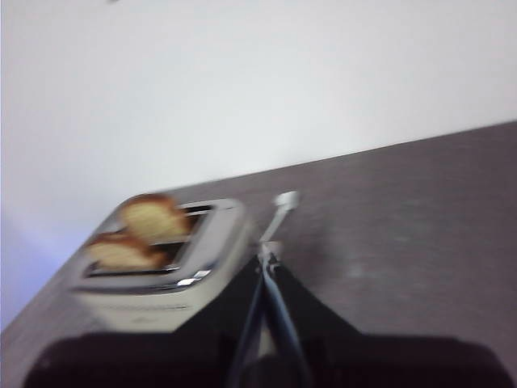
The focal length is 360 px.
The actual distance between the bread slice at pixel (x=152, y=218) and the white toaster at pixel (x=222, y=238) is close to 12.5 centimetres.
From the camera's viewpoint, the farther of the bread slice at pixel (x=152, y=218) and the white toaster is the bread slice.
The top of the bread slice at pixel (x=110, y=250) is 22.7 centimetres above the work surface.
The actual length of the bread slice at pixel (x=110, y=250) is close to 9.5 centimetres.
